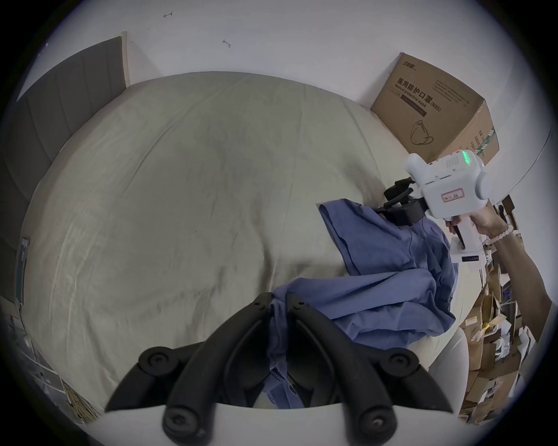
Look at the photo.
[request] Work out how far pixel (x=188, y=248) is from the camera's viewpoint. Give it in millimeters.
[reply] About 170 mm from the camera.
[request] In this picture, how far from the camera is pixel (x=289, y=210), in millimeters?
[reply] Roughly 229 mm.
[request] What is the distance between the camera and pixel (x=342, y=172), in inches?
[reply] About 12 in from the camera.
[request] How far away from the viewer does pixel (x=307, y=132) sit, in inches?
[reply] Somewhere near 14 in.
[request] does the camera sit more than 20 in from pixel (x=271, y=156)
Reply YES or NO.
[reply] NO.
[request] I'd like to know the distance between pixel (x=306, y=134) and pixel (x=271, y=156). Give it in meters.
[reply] About 0.14 m.
